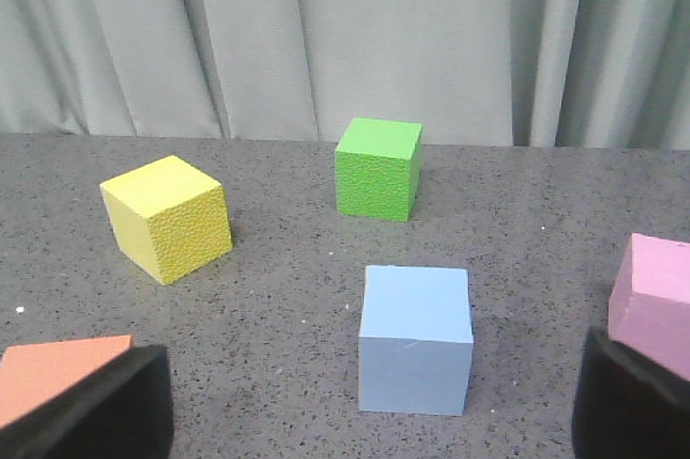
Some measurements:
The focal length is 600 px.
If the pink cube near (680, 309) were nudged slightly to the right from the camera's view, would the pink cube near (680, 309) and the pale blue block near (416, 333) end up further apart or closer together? further apart
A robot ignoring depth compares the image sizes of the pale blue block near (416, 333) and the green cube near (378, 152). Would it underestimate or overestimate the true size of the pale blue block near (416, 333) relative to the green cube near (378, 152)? overestimate
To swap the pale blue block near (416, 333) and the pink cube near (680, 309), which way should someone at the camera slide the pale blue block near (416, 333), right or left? right
